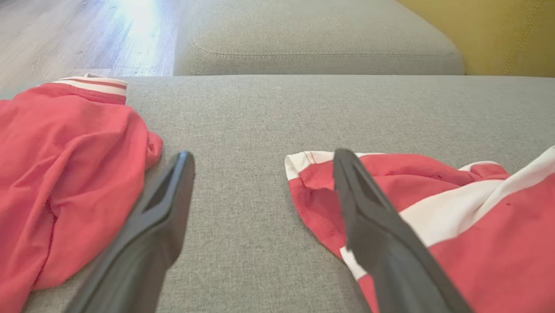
Input: what is distance of pixel 275,246 to the camera
Use centimetres. Digits only.
Output: 23.6
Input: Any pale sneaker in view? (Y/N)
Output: N
Input: Work out which of the pale wooden floor at 16,21 and pixel 539,94 is closer to the camera.
Output: pixel 539,94
Input: Pixel 32,195 is how far from pixel 538,27 in centimetres? Digits only.
Output: 78.6
